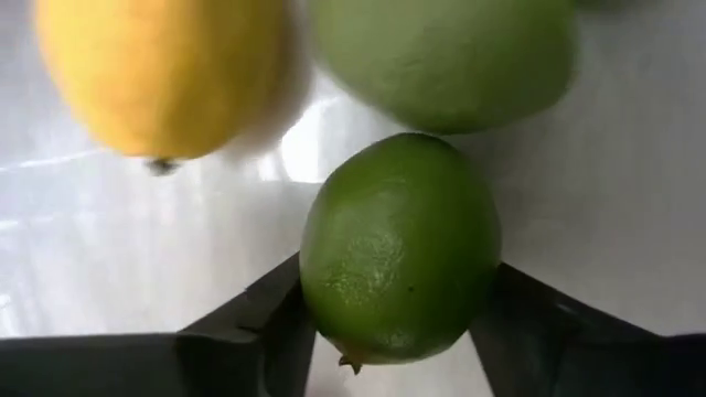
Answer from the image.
measured distance the lemon at x=167, y=68 to the cucumber at x=441, y=55	5.7 centimetres.
width across the lime	4.5 centimetres.
